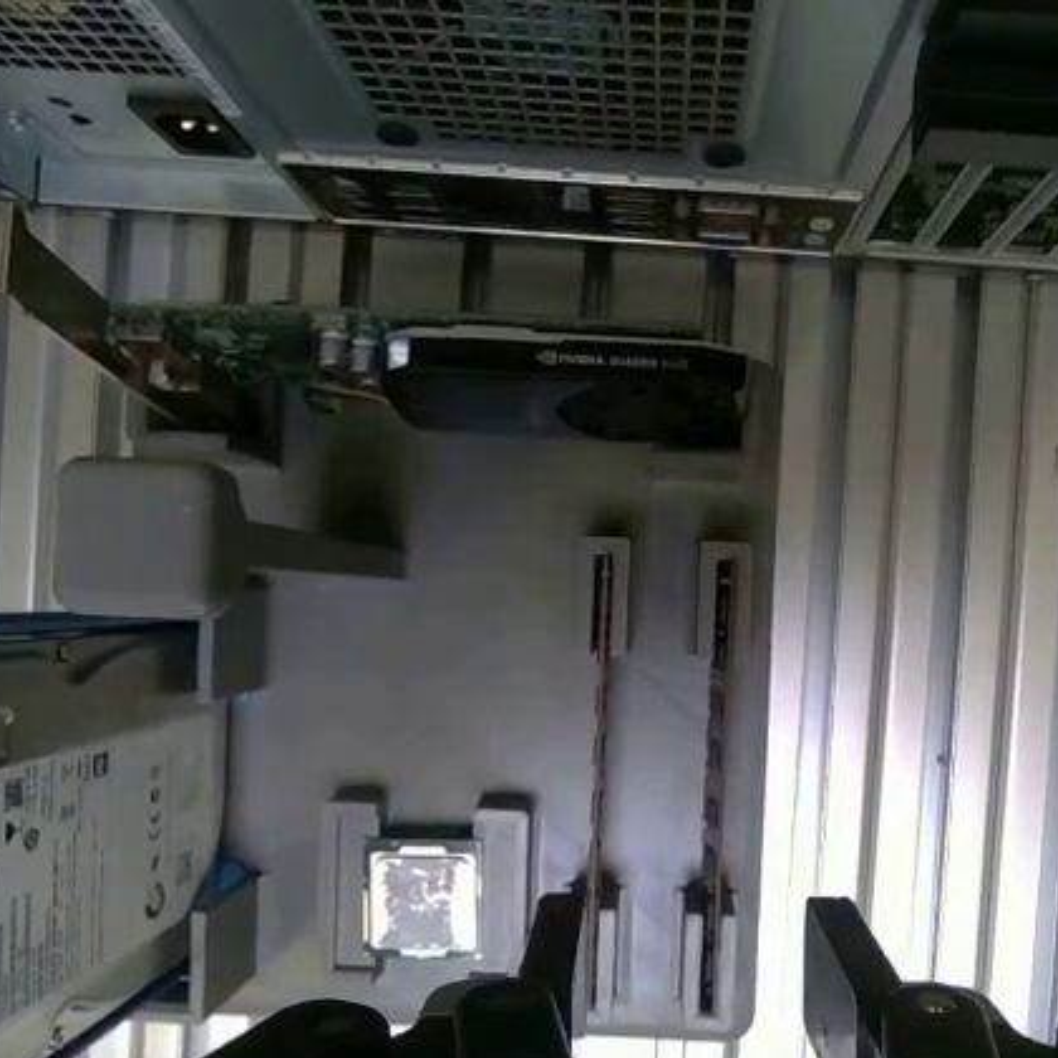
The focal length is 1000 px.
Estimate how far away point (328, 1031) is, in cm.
10.2
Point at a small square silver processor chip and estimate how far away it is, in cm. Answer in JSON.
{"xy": [421, 882], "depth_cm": 30.6}
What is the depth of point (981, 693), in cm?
31.7
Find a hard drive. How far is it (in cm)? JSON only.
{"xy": [26, 792], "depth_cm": 21.9}
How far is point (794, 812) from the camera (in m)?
0.318
